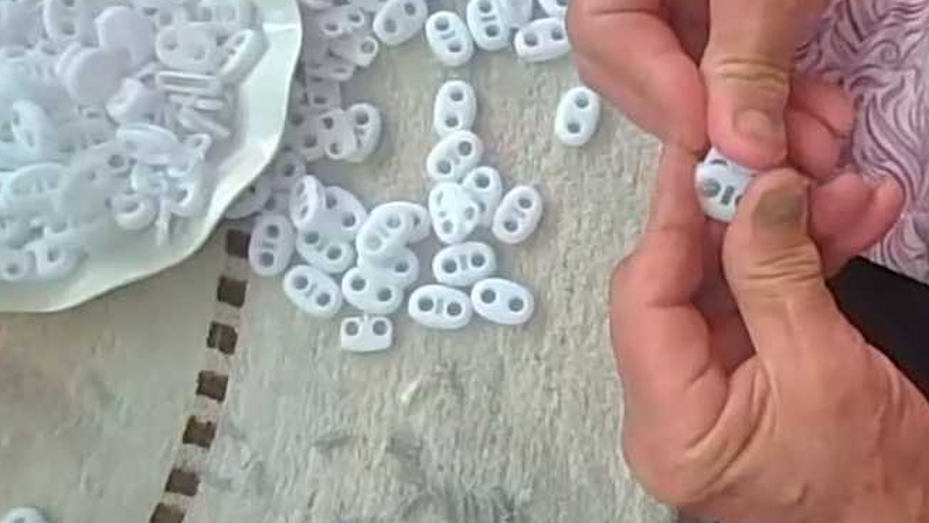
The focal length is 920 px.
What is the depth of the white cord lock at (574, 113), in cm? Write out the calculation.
Endpoints: (578, 85), (578, 147)
True size: about 2.3 cm
Size in pixels = 147 - 85 = 62 px
Depth = focal length * true size / size in pixels = 920 * 2.3 / 62 = 34.1 cm
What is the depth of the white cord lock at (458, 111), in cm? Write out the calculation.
Endpoints: (454, 78), (454, 132)
True size: about 2.0 cm
Size in pixels = 132 - 78 = 54 px
Depth = focal length * true size / size in pixels = 920 * 2.0 / 54 = 34.1 cm
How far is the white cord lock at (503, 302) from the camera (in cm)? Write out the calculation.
Endpoints: (470, 301), (535, 301)
True size: about 2.3 cm
Size in pixels = 535 - 470 = 65 px
Depth = focal length * true size / size in pixels = 920 * 2.3 / 65 = 32.6 cm
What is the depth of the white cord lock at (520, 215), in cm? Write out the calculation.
Endpoints: (517, 185), (517, 245)
True size: about 2.2 cm
Size in pixels = 245 - 185 = 60 px
Depth = focal length * true size / size in pixels = 920 * 2.2 / 60 = 33.7 cm
